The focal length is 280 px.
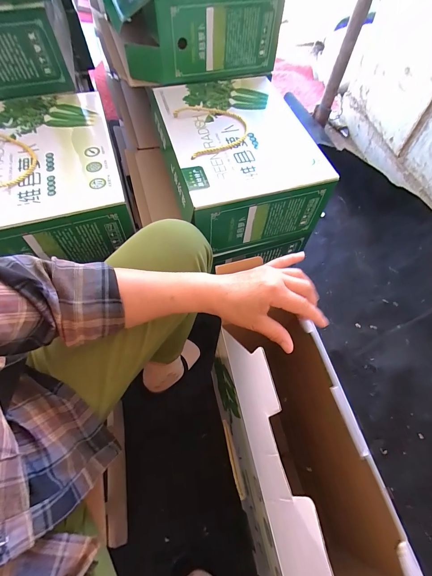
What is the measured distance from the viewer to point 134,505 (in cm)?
61.6

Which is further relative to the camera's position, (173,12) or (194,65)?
(194,65)

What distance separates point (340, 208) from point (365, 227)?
12.7 centimetres

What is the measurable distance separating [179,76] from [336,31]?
1619mm

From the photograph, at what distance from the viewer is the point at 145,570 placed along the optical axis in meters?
0.536

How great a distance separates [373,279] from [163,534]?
85.6cm

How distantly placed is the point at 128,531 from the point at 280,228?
0.693m

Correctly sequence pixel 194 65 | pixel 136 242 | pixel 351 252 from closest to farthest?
pixel 136 242 → pixel 194 65 → pixel 351 252

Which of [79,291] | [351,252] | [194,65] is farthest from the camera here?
[351,252]

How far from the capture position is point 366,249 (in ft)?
3.075

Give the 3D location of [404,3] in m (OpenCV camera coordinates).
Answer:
(0.689, -1.043, 1.035)

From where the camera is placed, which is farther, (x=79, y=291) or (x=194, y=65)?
(x=194, y=65)

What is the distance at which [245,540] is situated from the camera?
55.8 cm

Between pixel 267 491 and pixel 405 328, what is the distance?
68.9cm

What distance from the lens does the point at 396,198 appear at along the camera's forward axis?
3.160ft

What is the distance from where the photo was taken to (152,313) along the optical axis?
353 mm

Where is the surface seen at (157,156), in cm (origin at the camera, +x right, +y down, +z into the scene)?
(-15.2, -34.3, 73.6)

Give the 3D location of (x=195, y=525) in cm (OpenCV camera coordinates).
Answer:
(-4.3, 49.5, 58.9)

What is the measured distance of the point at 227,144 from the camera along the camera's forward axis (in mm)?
532

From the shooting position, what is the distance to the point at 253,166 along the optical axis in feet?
1.651

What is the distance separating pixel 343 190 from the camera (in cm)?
104.2

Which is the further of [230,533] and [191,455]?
[191,455]

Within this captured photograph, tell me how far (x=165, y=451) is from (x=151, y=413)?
0.093 metres
